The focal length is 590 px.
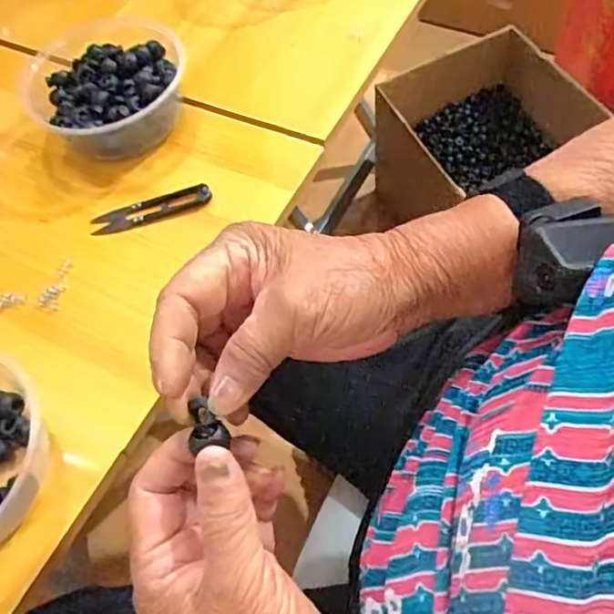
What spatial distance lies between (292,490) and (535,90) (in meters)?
0.74

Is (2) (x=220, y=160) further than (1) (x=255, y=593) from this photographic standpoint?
Yes

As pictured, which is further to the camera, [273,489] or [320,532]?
[273,489]

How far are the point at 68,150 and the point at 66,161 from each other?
0.040 feet

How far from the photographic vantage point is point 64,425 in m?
0.41

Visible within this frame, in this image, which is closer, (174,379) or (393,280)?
(174,379)

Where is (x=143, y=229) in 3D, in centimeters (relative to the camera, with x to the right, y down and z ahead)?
(-13.4, -6.4, 48.4)

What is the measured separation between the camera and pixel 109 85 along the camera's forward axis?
51.6cm

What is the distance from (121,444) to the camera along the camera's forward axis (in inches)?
15.87

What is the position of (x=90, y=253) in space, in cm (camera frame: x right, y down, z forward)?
(-17.6, -4.3, 47.8)

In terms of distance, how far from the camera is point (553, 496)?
7.75 inches

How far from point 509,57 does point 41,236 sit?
0.78 m

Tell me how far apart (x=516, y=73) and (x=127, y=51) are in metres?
0.66

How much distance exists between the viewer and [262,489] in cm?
86.4

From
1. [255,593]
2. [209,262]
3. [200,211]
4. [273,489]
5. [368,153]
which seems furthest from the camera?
[368,153]

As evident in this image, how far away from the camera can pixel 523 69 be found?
93.7 centimetres

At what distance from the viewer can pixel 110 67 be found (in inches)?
20.46

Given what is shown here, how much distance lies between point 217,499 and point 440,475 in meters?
0.10

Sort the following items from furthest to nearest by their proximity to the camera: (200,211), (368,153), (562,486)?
(368,153) > (200,211) > (562,486)

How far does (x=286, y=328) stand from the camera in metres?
0.24

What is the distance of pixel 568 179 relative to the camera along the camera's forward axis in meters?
0.28

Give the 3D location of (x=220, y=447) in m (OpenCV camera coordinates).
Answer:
(-0.036, 0.059, 0.245)

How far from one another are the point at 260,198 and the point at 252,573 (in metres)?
0.33
